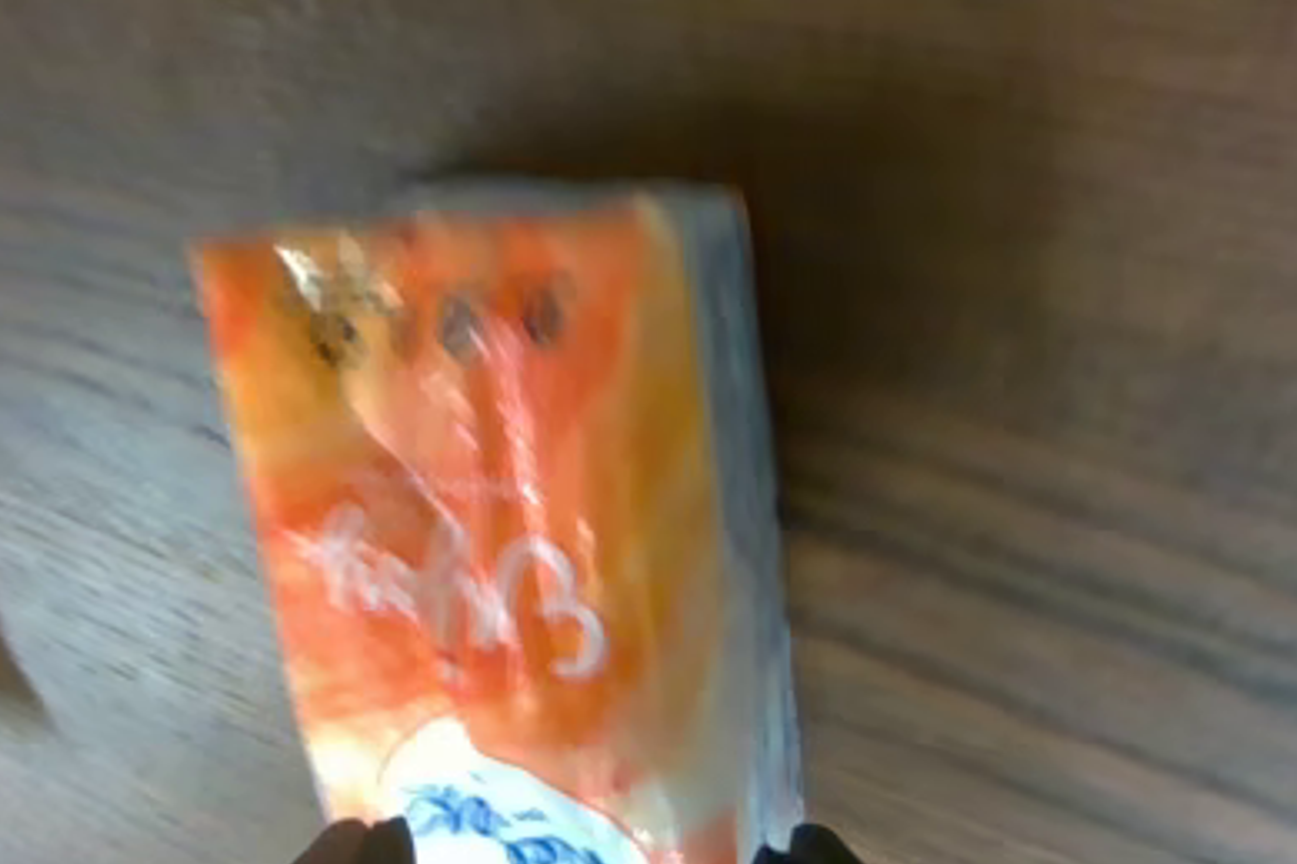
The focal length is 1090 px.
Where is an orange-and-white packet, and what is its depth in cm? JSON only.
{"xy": [485, 355], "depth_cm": 8.8}
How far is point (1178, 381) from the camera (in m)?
0.094
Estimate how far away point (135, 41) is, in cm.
12.9
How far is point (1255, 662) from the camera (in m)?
0.099
